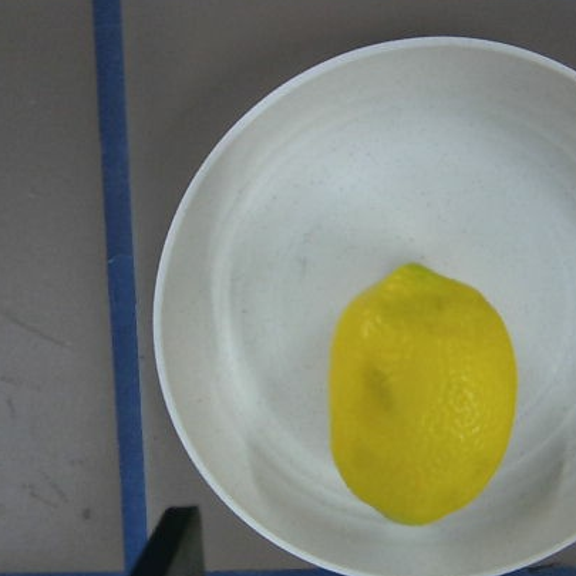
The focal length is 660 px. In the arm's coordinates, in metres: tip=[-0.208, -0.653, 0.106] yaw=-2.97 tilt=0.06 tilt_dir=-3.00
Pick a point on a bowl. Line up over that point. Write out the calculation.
Bowl: pixel (468, 158)
Going straight down, the gripper lands at: (380, 448)
Gap right in the picture ≈ 0.039 m
Gap up in the picture ≈ 0.093 m
Picture right, in the arm's axes = (cos(yaw), sin(yaw)) = (cos(-2.97), sin(-2.97)) = (-0.985, -0.171)
Picture up, in the arm's axes = (-sin(yaw), cos(yaw)) = (0.171, -0.985)
Move = gap right × picture right + gap up × picture up = 0.039 × (-0.985, -0.171) + 0.093 × (0.171, -0.985) = (-0.023, -0.098) m
Goal = tip + move = (-0.208, -0.653) + (-0.023, -0.098) = (-0.231, -0.751) m
Length of the move = √((-0.023)² + (-0.098)²) = 0.101 m
Already lined up (within 0.02 m)? 0.101 ≥ 0.02, so no
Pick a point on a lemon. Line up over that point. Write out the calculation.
Lemon: pixel (421, 374)
Going straight down, the gripper lands at: (380, 448)
Gap right in the picture ≈ 0.013 m
Gap up in the picture ≈ 0.023 m
Picture right, in the arm's axes = (cos(yaw), sin(yaw)) = (cos(-2.97), sin(-2.97)) = (-0.985, -0.171)
Picture up, in the arm's axes = (-sin(yaw), cos(yaw)) = (0.171, -0.985)
Move = gap right × picture right + gap up × picture up = 0.013 × (-0.985, -0.171) + 0.023 × (0.171, -0.985) = (-0.009, -0.025) m
Goal = tip + move = (-0.208, -0.653) + (-0.009, -0.025) = (-0.217, -0.678) m
Length of the move = √((-0.009)² + (-0.025)²) = 0.027 m
Already lined up (within 0.02 m)? 0.027 ≥ 0.02, so no
